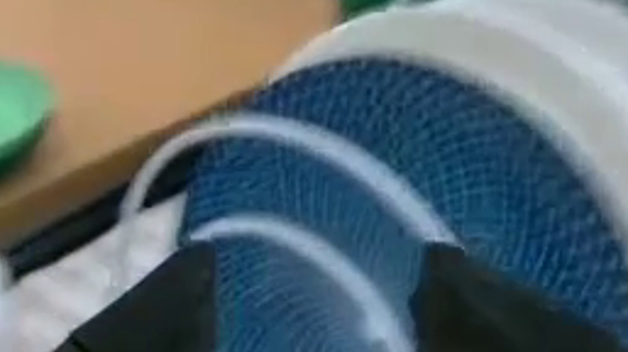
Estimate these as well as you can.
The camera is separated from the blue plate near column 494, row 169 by 28 cm.
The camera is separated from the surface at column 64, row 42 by 92 cm.
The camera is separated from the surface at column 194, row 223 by 35 cm.
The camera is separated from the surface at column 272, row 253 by 32 cm.
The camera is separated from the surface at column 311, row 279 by 31 cm.
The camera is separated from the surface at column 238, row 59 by 93 cm.
